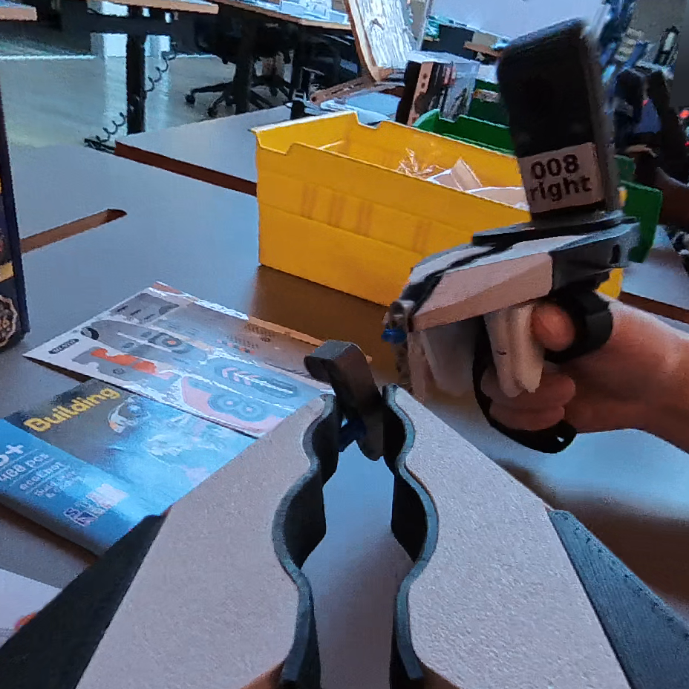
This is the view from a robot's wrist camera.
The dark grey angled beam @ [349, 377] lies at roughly 5.7 inches from the camera.
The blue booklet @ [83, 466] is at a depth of 10.4 inches.
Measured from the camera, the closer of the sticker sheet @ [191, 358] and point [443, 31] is the sticker sheet @ [191, 358].
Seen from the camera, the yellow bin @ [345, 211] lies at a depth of 18.8 inches.
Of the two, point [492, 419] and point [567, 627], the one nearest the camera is point [567, 627].
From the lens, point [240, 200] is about 26.7 inches away.
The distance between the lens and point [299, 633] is 2.8 inches.
